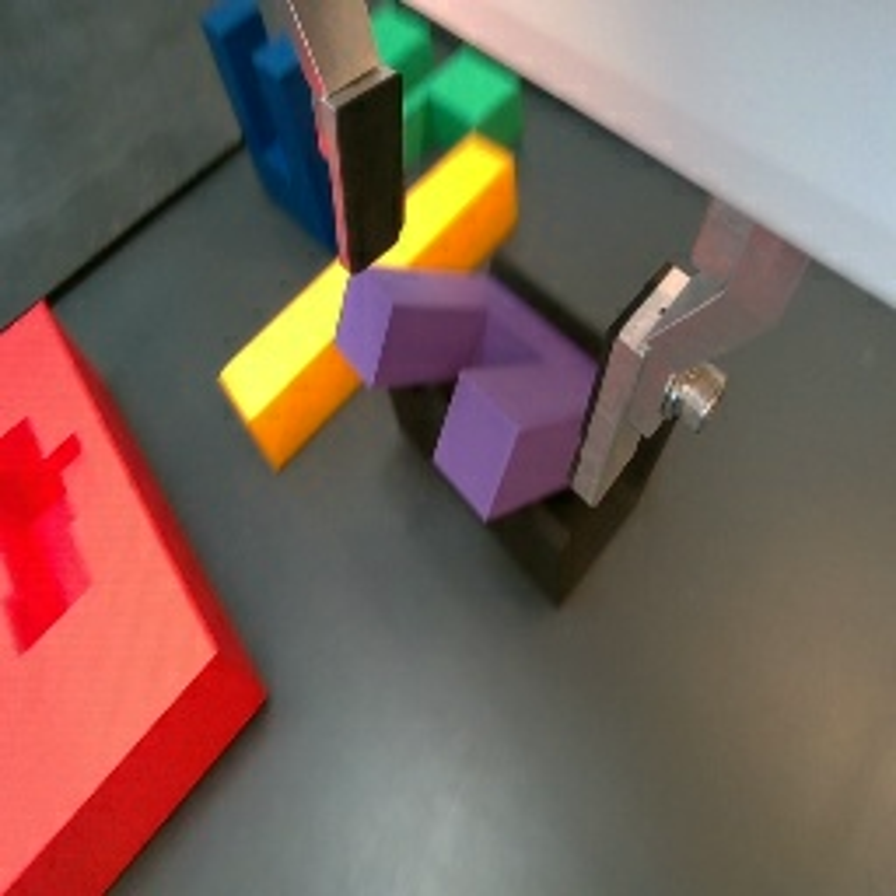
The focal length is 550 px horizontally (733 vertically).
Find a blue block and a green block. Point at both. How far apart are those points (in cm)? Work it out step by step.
Blue block: at (267, 85), depth ≈ 31.7 cm
Green block: at (470, 92), depth ≈ 38.9 cm
Offset in the image plane ≈ 12.7 cm
Depth offset = 38.9 - 31.7 = 7.2 cm
Distance = sqrt(offset in the image plane^2 + depth offset^2) = sqrt(12.7^2 + 7.2^2) = 14.6 cm
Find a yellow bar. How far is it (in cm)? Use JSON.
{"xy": [292, 379], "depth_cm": 29.2}
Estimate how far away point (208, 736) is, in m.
0.234
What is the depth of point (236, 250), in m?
0.407
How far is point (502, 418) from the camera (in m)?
0.190
